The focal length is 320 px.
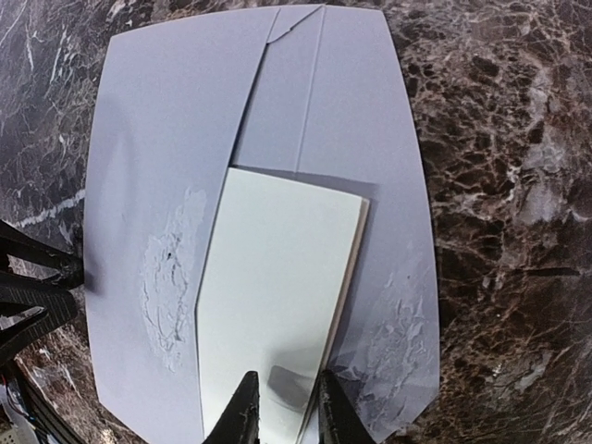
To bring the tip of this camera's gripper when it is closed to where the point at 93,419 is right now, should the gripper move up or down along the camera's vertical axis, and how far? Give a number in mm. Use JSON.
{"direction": "down", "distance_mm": 98}

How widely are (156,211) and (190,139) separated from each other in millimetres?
32

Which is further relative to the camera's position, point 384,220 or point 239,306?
point 239,306

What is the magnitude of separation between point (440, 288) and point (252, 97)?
80 mm

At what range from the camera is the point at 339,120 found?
0.09m

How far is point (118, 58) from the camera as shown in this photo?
12.5cm

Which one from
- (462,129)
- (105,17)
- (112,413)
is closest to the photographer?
(462,129)

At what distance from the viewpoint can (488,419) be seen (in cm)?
7.3

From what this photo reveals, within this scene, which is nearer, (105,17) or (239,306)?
(239,306)

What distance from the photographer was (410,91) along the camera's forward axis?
0.252ft

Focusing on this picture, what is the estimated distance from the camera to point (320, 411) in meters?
0.08

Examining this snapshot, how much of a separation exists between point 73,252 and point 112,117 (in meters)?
0.08

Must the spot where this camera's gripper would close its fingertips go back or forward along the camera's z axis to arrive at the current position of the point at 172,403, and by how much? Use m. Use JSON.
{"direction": "forward", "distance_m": 0.034}

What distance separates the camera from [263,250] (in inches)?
3.84

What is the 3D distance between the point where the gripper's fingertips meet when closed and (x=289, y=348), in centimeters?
1.2

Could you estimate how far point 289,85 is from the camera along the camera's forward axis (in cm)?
9.1

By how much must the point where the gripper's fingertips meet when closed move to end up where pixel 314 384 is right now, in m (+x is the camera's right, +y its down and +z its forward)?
(0.009, 0.001, 0.001)

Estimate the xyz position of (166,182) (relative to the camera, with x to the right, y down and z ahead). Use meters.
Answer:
(-0.046, -0.015, 0.114)

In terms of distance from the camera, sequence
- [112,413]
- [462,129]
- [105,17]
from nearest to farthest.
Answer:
[462,129] → [105,17] → [112,413]

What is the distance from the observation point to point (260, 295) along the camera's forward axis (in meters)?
0.10

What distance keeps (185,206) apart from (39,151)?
15.3cm

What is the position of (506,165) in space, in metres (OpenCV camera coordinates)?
(0.057, -0.015, 0.068)

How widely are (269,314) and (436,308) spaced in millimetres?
51

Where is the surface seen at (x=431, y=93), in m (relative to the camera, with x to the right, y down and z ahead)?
(0.039, -0.035, 0.075)

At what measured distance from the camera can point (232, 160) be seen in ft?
0.33

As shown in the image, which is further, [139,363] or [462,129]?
[139,363]

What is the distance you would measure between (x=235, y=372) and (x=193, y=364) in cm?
2.2
